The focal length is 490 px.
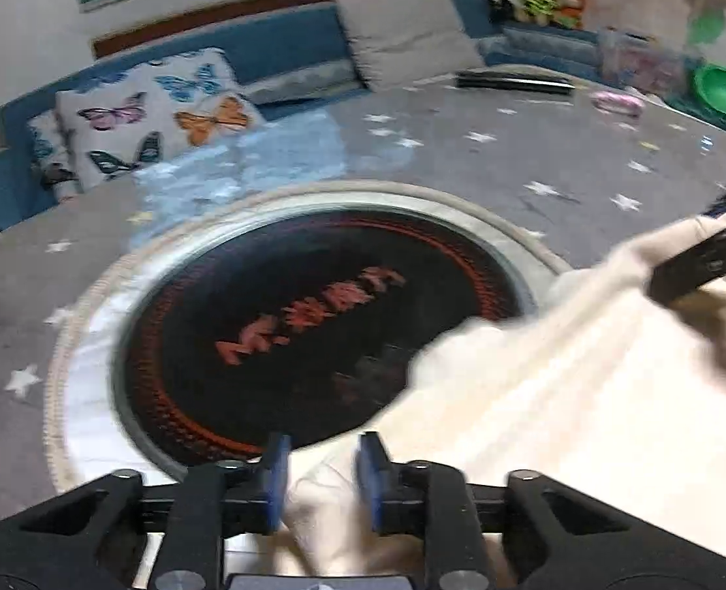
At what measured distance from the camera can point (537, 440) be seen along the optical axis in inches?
6.21

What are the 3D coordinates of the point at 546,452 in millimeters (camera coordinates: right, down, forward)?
(65, 54, 155)

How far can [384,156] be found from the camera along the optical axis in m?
0.420

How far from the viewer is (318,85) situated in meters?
1.825

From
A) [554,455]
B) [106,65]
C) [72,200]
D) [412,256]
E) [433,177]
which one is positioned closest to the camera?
[554,455]

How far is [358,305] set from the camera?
0.874ft

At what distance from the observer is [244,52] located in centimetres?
161.1

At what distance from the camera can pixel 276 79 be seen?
1714mm

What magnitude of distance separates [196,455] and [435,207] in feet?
0.776

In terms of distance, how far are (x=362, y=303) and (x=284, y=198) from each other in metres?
0.149

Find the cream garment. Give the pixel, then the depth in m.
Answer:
[600, 409], 0.169 m

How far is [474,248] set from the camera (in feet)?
0.986

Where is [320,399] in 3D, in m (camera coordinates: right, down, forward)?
(-0.019, 0.047, 0.216)

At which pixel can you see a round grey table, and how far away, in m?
[450, 142], 0.438 m

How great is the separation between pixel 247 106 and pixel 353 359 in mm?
1393

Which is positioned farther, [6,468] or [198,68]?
[198,68]

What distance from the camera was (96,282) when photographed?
0.310 metres

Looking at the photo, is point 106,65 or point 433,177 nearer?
point 433,177

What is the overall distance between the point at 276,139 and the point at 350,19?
1.585 metres

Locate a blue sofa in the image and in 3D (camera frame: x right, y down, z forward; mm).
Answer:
(253,38), at (-389, -973, 1610)

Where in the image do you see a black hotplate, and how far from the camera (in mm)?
(292, 324), 259 mm
